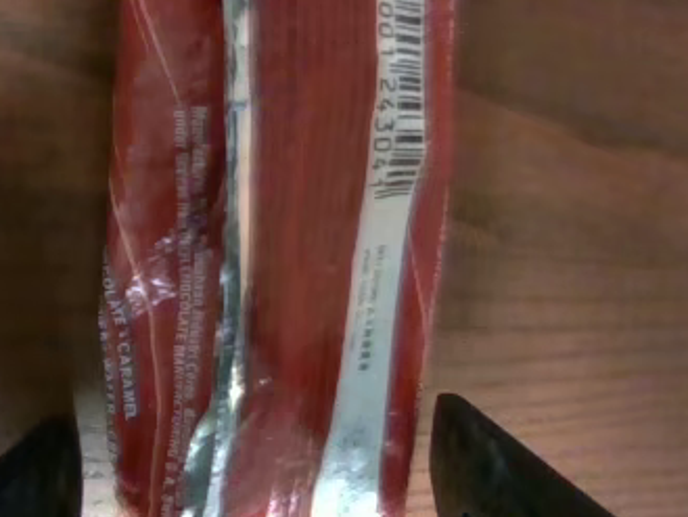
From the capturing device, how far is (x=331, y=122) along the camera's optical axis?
0.075m

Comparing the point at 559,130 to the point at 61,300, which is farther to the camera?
the point at 559,130

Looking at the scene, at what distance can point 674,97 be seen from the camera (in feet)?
0.440

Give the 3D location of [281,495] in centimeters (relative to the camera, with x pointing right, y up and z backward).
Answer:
(-0.8, -2.8, -8.2)

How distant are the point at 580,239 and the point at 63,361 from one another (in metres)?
0.093

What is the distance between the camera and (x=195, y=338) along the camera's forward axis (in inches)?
2.94

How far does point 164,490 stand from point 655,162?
107 millimetres

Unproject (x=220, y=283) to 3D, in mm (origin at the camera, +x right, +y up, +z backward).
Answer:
(-14, -3, -74)

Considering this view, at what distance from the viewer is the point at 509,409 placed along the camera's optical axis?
13.4cm

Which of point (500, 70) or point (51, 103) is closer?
point (51, 103)

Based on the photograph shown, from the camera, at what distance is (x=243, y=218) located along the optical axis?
0.238 ft

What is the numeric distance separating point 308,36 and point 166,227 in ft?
0.084

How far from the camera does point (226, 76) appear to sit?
0.070 m

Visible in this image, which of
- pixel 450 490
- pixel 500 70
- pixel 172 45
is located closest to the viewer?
pixel 172 45

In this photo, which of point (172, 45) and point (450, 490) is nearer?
point (172, 45)

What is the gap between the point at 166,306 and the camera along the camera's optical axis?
0.074 m

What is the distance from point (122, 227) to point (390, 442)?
0.043 m

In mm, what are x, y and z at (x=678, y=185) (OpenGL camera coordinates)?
(63, 14, -140)

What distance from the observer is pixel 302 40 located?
7.1 cm

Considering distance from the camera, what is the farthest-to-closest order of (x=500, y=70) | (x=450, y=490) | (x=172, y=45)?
(x=500, y=70) → (x=450, y=490) → (x=172, y=45)

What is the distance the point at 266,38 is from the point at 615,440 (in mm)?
118

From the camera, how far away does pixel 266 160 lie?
72 mm

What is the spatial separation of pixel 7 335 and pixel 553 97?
0.095 metres
